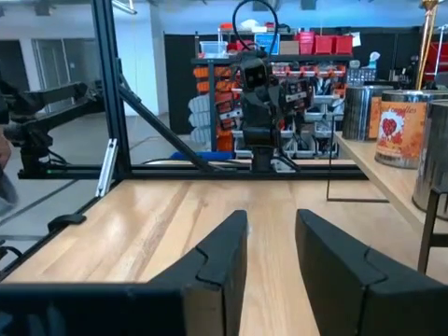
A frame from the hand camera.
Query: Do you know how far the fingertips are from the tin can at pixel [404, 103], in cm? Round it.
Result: 31cm
